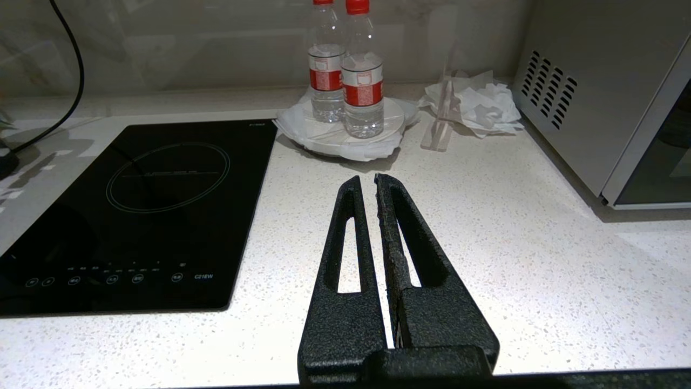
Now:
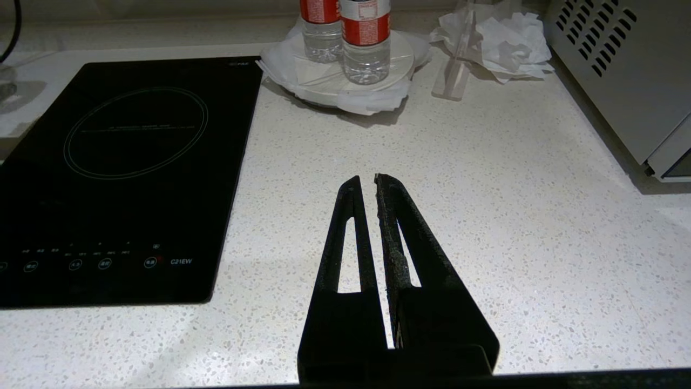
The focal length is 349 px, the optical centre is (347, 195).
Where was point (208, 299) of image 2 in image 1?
[226, 307]
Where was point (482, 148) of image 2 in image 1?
[464, 187]
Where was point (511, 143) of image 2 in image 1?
[489, 184]
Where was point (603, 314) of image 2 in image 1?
[574, 318]
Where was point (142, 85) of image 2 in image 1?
[174, 141]
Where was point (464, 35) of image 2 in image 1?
[446, 100]
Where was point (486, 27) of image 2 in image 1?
[465, 95]
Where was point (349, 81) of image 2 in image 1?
[350, 136]
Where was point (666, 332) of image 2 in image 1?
[629, 332]
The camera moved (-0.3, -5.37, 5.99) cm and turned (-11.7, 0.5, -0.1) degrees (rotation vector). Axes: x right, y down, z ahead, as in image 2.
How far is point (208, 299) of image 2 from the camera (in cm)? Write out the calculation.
In image 1: (226, 307)
Lens distortion: small
Corrected for the turn = (226, 307) rotated by (11.7, -0.5, 0.1) degrees = (228, 232)
Disparity in y = 232 - 299 = -67 px
Pixels from centre = 232 - 195 = 37 px
Depth = (focal length * move down - pixels from centre * move ahead) / disparity = (349 * (-5.37) - 37 * 5.99) / (-67) = (-1874.13 - 221.63) / (-67) = -2095.76 / (-67) = 31.3 cm
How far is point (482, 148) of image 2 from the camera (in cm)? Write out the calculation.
In image 1: (464, 187)
Lens distortion: small
Corrected for the turn = (464, 187) rotated by (11.7, -0.5, 0.1) degrees = (464, 115)
Disparity in y = 115 - 148 = -33 px
Pixels from centre = 115 - 195 = -80 px
Depth = (focal length * move down - pixels from centre * move ahead) / disparity = (349 * (-5.37) - (-80) * 5.99) / (-33) = (-1874.13 - (-479.2)) / (-33) = -1394.93 / (-33) = 42.3 cm
